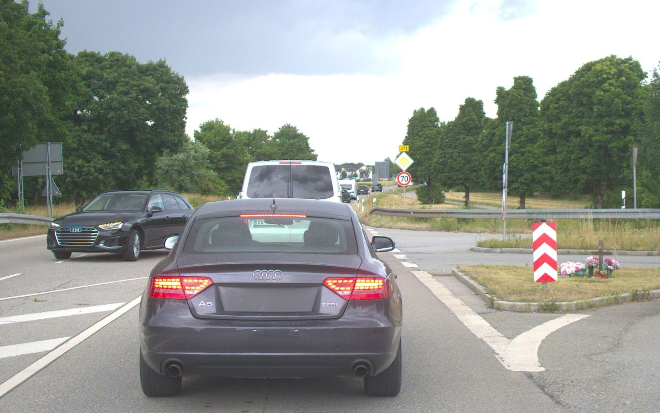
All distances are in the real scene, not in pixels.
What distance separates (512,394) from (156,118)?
216ft

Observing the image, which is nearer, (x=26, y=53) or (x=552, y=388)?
(x=552, y=388)

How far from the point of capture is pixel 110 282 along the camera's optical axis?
18.3m

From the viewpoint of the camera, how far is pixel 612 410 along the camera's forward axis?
26.2ft

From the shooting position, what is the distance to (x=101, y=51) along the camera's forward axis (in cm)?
7525

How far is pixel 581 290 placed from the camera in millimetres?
15275

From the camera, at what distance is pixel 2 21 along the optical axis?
132 feet

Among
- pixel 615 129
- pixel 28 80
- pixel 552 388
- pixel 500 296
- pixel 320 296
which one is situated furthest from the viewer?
pixel 615 129

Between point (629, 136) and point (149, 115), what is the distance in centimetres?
2862

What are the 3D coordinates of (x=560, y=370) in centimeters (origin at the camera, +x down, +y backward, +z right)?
(138, -973, 193)

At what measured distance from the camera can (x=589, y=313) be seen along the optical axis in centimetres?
1392

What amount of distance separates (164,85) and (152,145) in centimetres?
381

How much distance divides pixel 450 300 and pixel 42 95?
28.7 metres

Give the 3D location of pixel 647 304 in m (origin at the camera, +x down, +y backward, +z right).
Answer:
(1.30, -15.10, 4.10)

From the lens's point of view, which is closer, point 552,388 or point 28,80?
point 552,388

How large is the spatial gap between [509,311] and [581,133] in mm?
55851

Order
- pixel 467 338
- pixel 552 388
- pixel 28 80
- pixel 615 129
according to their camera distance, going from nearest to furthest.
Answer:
pixel 552 388, pixel 467 338, pixel 28 80, pixel 615 129

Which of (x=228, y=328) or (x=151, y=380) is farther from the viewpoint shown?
(x=151, y=380)

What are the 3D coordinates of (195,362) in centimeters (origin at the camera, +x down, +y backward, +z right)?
(100, -740, -83)

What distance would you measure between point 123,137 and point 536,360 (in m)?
64.6

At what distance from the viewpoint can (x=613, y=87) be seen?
219 ft

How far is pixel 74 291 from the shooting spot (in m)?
16.8

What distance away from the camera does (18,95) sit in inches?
1588
